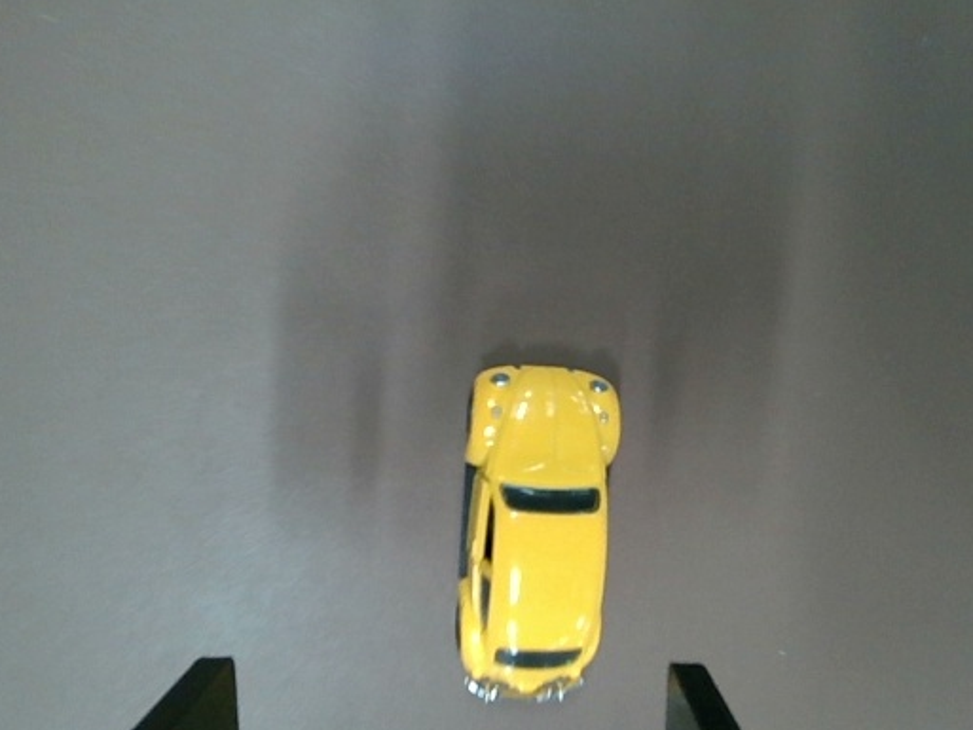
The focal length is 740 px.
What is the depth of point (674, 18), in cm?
23.7
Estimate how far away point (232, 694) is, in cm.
15.0
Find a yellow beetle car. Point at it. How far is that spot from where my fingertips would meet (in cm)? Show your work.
Where the fingertips would meet: pixel (459, 679), depth ≈ 16.4 cm
Yellow beetle car: pixel (543, 446), depth ≈ 21.4 cm
Ahead = object depth - fingertip depth = 21.4 - 16.4 = 5.0 cm
Right of the fingertips ≈ 2.1 cm
Down from the fingertips ≈ -5.0 cm
Distance = √(ahead² + right² + down²) = √(5.0² + 2.1² + (-5.0)²) = 7.4 cm
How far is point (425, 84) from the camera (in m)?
0.23
